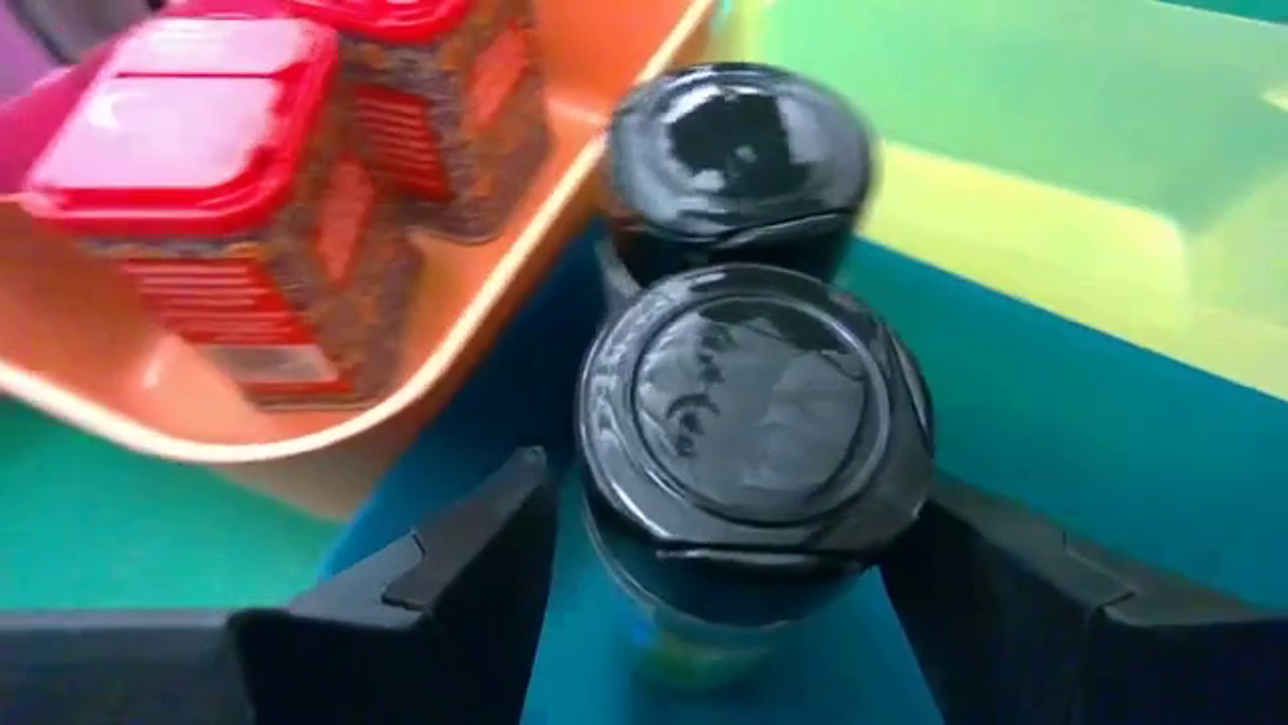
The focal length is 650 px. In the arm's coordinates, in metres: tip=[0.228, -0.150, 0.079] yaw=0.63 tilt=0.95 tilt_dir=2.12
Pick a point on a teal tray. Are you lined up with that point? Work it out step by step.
Teal tray: pixel (1128, 431)
Spot straight below the gripper: (710, 482)
Gap right in the image ≈ 0.101 m
Gap up in the image ≈ 0.024 m
Image right, in the arm's axes = (cos(yaw), sin(yaw)) = (cos(0.63), sin(0.63)) = (0.808, 0.589)
Image up, in the arm's axes = (-sin(yaw), cos(yaw)) = (-0.589, 0.808)
Move = gap right × image right + gap up × image up = 0.101 × (0.808, 0.589) + 0.024 × (-0.589, 0.808) = (0.067, 0.079) m
Goal = tip + move = (0.228, -0.150) + (0.067, 0.079) = (0.295, -0.071) m
Distance to move = √(0.067² + 0.079²) = 0.104 m
Lined up (within 0.02 m)? 0.104 ≥ 0.02, so no
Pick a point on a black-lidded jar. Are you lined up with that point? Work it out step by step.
Black-lidded jar: pixel (749, 431)
Spot straight below the gripper: (710, 482)
Gap right in the image ≈ -0.003 m
Gap up in the image ≈ -0.010 m (measured parallel to the ground, though from here the point appears above the landing spot)
Image right, in the arm's axes = (cos(yaw), sin(yaw)) = (cos(0.63), sin(0.63)) = (0.808, 0.589)
Image up, in the arm's axes = (-sin(yaw), cos(yaw)) = (-0.589, 0.808)
Move = gap right × image right + gap up × image up = -0.003 × (0.808, 0.589) + (-0.010) × (-0.589, 0.808) = (0.003, -0.010) m
Goal = tip + move = (0.228, -0.150) + (0.003, -0.010) = (0.231, -0.160) m
Distance to move = √(0.003² + (-0.010)²) = 0.010 m
Lined up (within 0.02 m)? 0.010 < 0.02, so yes
